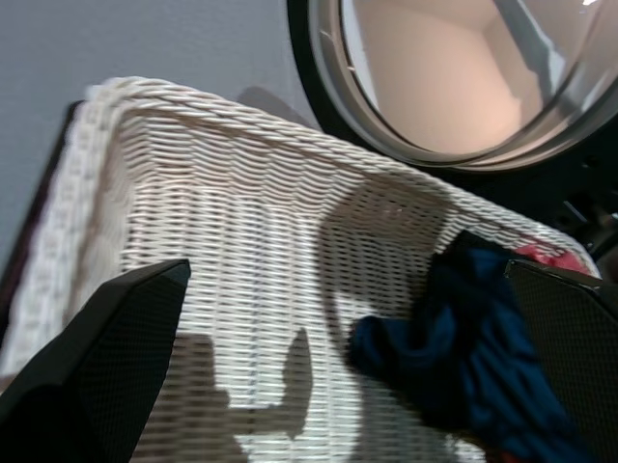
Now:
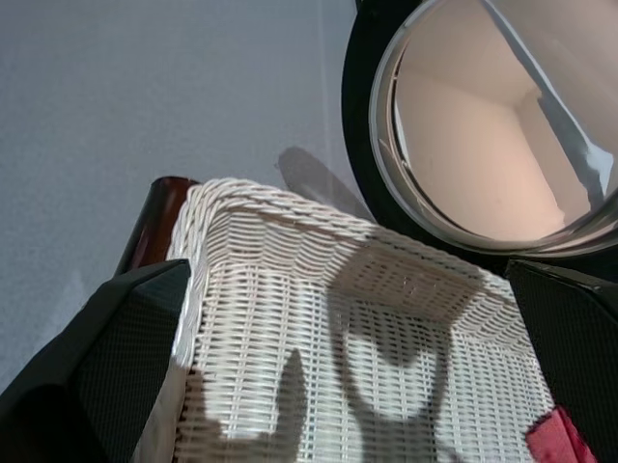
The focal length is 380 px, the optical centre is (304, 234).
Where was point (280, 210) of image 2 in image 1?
[199, 112]
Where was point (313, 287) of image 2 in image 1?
[253, 203]
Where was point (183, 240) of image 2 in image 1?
[83, 140]
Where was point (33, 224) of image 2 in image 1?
out of view
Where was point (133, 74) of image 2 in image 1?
out of view
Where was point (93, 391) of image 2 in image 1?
on the gripper
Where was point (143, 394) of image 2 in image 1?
on the gripper
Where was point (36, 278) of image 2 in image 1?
out of view
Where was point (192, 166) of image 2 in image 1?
hidden
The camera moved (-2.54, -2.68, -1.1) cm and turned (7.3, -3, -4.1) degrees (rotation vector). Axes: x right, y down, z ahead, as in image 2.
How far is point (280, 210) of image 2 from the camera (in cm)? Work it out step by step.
Same point in image 1: (199, 112)
Lens distortion: small
Without the rotation = (199, 112) rotated by (-7.3, 3, 4.1) degrees = (230, 159)
Parallax in y = 159 − 210 = -51 px
Pixels from centre = 159 − 234 = -75 px
Depth = (focal length × move down − pixels from centre × move ahead) ÷ parallax = (380 × (-2.68) − (-75) × (-1.1)) ÷ (-51) = (-1018.4 − 82.5) ÷ (-51) = -1100.9 ÷ (-51) = 21.6 cm
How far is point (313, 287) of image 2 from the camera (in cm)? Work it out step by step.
Same point in image 1: (253, 203)
Lens distortion: small
Without the rotation = (253, 203) rotated by (-7.3, 3, 4.1) degrees = (274, 249)
Parallax in x = 274 − 313 = -39 px
Pixels from centre = 274 − 304 = -30 px
Depth = (focal length × move right − pixels from centre × move ahead) ÷ parallax = (380 × (-2.54) − (-30) × (-1.1)) ÷ (-39) = (-965.2 − 33) ÷ (-39) = -998.2 ÷ (-39) = 25.6 cm
